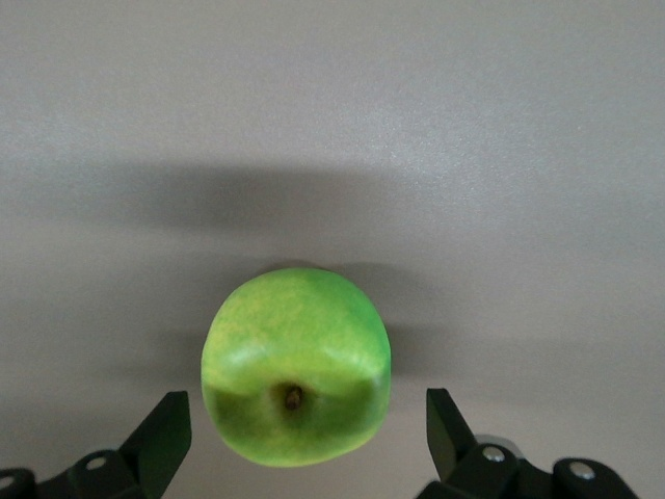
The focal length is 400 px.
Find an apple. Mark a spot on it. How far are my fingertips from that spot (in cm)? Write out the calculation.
Where the fingertips would meet: at (308, 397), depth ≈ 16.4 cm
Apple: at (296, 356), depth ≈ 14.6 cm
Ahead = object depth - fingertip depth = 14.6 - 16.4 = -1.8 cm
Right of the fingertips ≈ -0.3 cm
Down from the fingertips ≈ -2.2 cm
Total distance = √(ahead² + right² + down²) = √((-1.8)² + (-0.3)² + (-2.2)²) = 2.9 cm
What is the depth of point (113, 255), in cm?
20.4
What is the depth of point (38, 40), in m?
0.186
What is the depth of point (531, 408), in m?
0.214
